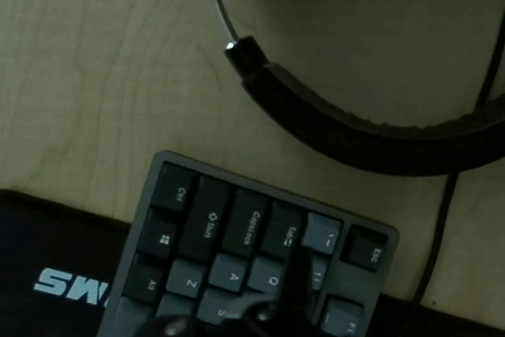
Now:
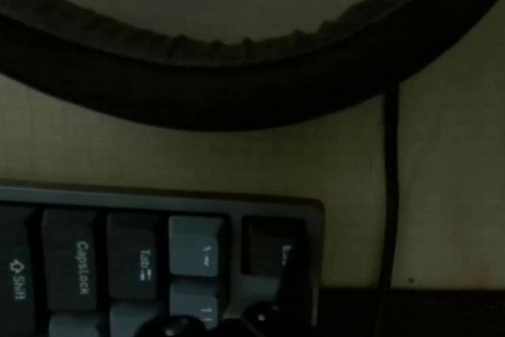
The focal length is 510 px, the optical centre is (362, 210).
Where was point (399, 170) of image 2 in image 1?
[445, 226]
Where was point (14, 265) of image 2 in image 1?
[211, 215]
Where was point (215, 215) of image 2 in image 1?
[335, 218]
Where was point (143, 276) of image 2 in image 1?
[286, 243]
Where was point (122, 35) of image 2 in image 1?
[322, 102]
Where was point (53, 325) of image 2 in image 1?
[218, 259]
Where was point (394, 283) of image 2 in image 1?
[423, 302]
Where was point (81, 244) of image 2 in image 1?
[255, 213]
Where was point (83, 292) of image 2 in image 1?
[246, 243]
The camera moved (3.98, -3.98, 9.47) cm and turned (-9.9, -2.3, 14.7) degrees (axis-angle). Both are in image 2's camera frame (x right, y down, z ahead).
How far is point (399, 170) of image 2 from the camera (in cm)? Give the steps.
Match in image 1: (445, 226)
Lens distortion: small
With the camera's turn undone = (445, 226) rotated by (9.9, 2.3, -14.7) degrees = (457, 113)
Shift in x = 457 - 399 = 58 px
Pixels from centre = 457 - 362 = 95 px
Depth = (focal length × move right - pixels from centre × move ahead) / shift = (510 × 3.98 - 95 × 9.47) / 58 = (2029.8 - 899.65) / 58 = 1130.15 / 58 = 19.5 cm
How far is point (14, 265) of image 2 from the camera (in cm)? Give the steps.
Match in image 1: (211, 215)
Lens distortion: small
With the camera's turn undone = (211, 215) rotated by (9.9, 2.3, -14.7) degrees = (227, 163)
Shift in x = 227 - 14 = 213 px
Pixels from centre = 227 - 362 = -135 px
Depth = (focal length × move right - pixels from centre × move ahead) / shift = (510 × 3.98 - (-135) × 9.47) / 213 = (2029.8 - (-1278.45)) / 213 = 3308.25 / 213 = 15.5 cm
